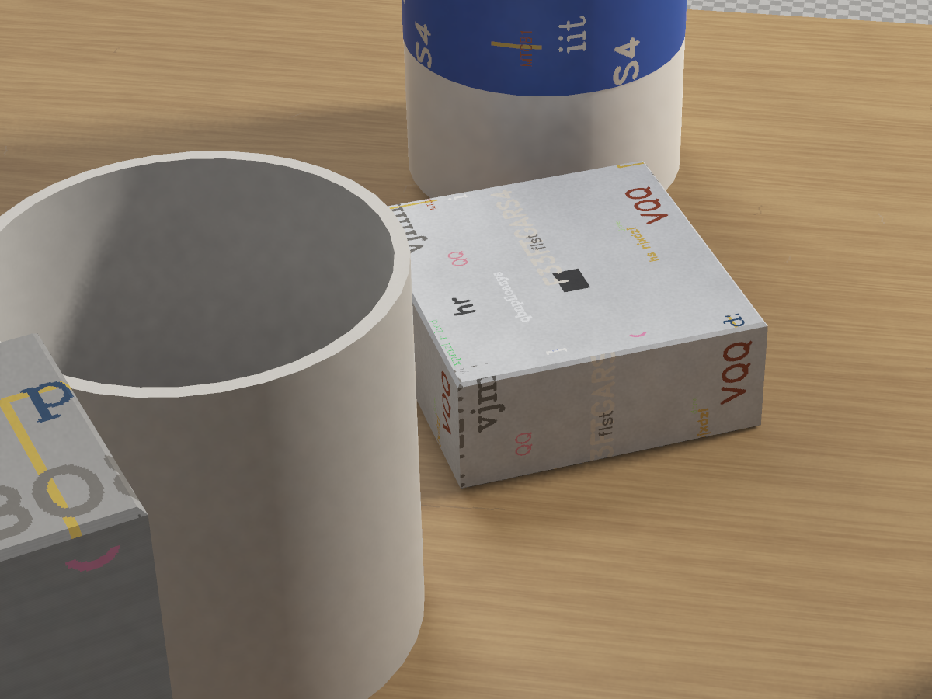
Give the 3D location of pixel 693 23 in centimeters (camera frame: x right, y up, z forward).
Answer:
(7.0, 10.1, 68.2)

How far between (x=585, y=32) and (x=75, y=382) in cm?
21.2

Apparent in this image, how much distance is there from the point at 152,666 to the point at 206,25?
18.65 inches

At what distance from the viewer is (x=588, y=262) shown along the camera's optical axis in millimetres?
519

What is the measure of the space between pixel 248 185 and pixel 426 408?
87mm

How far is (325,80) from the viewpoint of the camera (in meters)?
0.66

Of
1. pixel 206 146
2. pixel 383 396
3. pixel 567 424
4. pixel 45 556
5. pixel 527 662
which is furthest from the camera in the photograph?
pixel 206 146

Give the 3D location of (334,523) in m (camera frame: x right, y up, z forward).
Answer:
(-0.025, -0.033, 0.412)

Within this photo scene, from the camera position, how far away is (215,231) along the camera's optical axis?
45.9cm

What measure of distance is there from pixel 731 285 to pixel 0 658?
307 millimetres

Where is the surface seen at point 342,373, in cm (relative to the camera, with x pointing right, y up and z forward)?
(-2.2, -0.4, 39.6)

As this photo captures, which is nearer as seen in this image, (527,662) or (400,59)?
(527,662)

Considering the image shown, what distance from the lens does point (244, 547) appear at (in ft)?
1.32

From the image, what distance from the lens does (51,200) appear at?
1.441 ft

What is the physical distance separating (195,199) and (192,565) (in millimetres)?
87

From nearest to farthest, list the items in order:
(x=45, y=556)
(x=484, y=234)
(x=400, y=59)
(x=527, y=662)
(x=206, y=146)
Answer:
1. (x=45, y=556)
2. (x=527, y=662)
3. (x=484, y=234)
4. (x=206, y=146)
5. (x=400, y=59)

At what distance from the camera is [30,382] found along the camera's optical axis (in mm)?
243

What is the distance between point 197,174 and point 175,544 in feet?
0.28

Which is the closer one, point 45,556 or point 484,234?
point 45,556

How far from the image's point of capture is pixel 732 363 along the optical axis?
500 millimetres

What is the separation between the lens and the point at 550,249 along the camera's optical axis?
20.60 inches

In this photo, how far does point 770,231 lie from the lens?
583 mm
